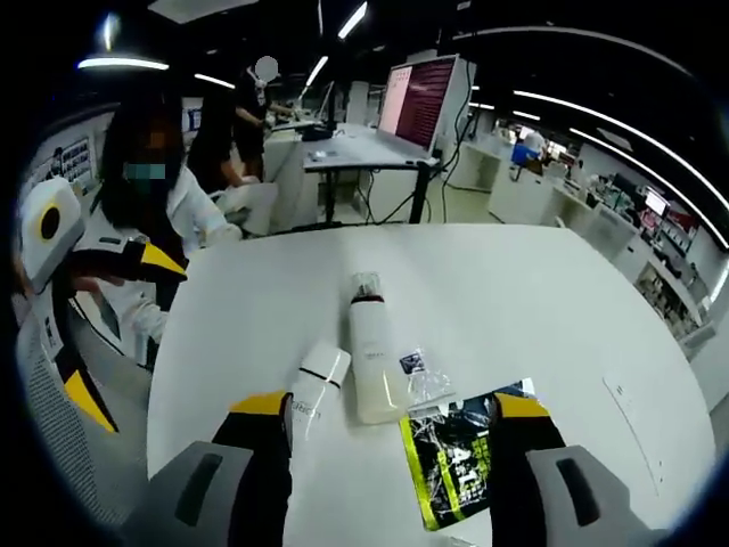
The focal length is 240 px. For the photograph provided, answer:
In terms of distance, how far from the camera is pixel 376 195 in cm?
186.8

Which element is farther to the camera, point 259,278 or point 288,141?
point 288,141

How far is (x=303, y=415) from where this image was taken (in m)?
0.16

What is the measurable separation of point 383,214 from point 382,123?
138.4 centimetres

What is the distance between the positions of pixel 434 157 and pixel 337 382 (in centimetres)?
46.0

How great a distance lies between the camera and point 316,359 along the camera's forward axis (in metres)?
0.20

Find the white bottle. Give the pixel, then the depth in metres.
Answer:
(374, 359), 0.200 metres

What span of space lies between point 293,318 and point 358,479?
0.19m

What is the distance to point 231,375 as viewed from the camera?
0.653 feet

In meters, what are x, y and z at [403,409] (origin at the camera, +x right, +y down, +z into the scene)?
(0.020, 0.104, 0.176)

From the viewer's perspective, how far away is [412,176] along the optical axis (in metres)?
1.81

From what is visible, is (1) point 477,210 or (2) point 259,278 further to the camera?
(1) point 477,210

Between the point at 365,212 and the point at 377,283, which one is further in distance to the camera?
the point at 365,212

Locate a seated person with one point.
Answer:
[160,194]

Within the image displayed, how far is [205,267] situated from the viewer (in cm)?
32.0

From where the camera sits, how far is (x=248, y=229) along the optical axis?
1.35 metres

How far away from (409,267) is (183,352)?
34.3 centimetres

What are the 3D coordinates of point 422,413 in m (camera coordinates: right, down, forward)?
(0.040, 0.122, 0.198)

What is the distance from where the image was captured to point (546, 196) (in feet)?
6.17

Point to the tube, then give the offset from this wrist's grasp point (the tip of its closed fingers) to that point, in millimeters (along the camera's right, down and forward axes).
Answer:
(313,382), offset (-67, 29, 57)

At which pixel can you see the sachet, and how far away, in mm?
(456, 456), 163 mm
